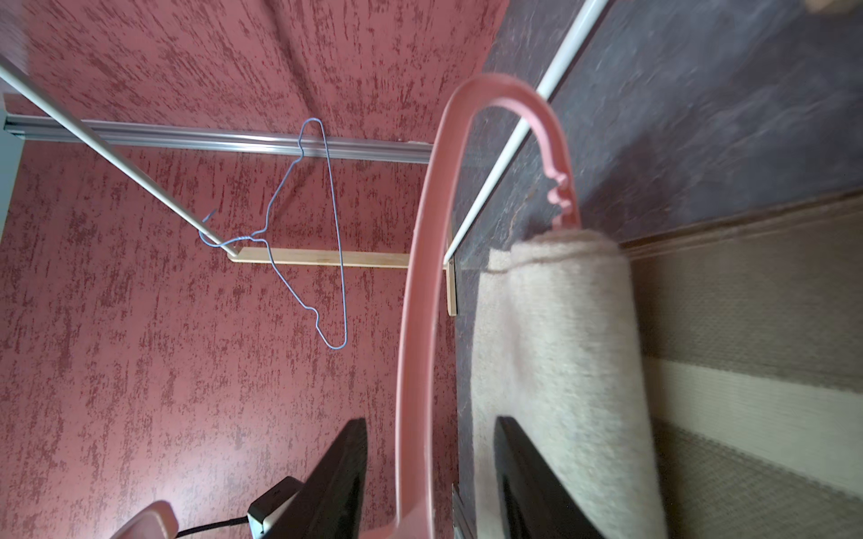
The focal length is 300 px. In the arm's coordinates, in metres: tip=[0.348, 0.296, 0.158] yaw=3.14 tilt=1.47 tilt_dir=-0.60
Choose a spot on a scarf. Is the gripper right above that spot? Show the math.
Scarf: at (561, 351)
Going straight down, the gripper lands at: (428, 436)
Offset right in the picture ~ -0.058 m, ignoring height (the point only appears right of the landing spot because of the viewpoint)
Offset up in the picture ~ 0.017 m
Picture right, in the arm's axes = (cos(yaw), sin(yaw)) = (cos(3.14), sin(3.14)) = (-1.000, 0.002)
Picture up, in the arm's axes = (-sin(yaw), cos(yaw)) = (-0.002, -1.000)
Move = offset right * picture right + offset up * picture up = -0.058 * (-1.000, 0.002) + 0.017 * (-0.002, -1.000) = (0.058, -0.017) m
New position = tip + move = (0.348, 0.296) + (0.058, -0.017) = (0.406, 0.279) m
Length of the move = sqrt(0.058**2 + (-0.017)**2) = 0.060 m
Lined up (within 0.02 m)? 0.060 >= 0.02, so no
